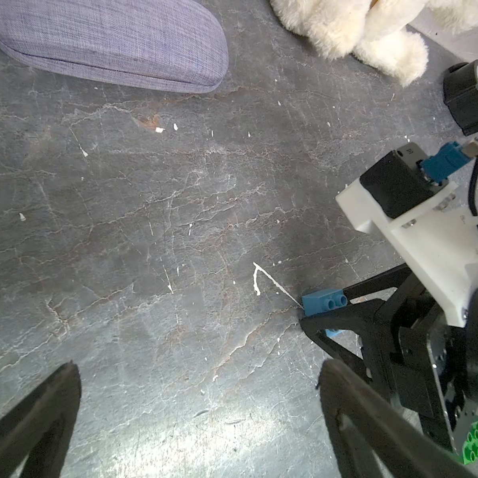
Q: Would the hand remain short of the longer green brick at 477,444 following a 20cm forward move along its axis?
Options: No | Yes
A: No
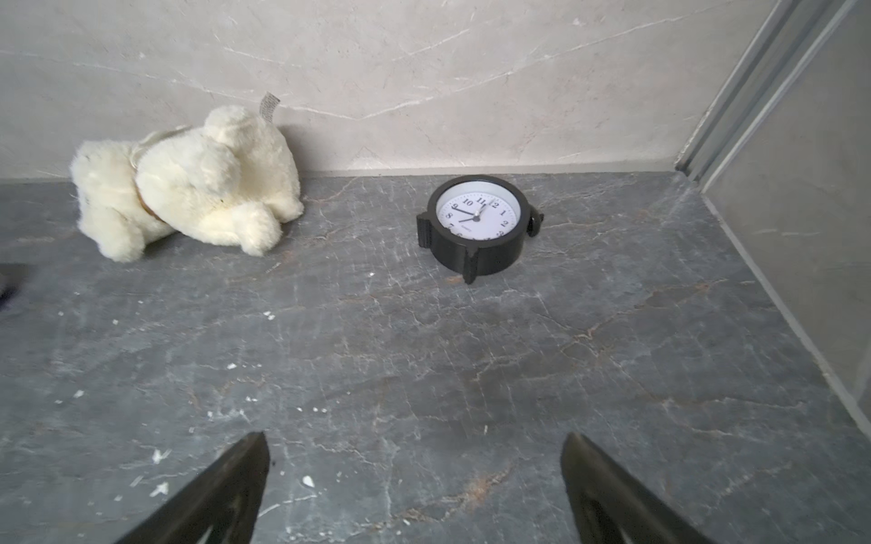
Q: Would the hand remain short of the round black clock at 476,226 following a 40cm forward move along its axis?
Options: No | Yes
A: No
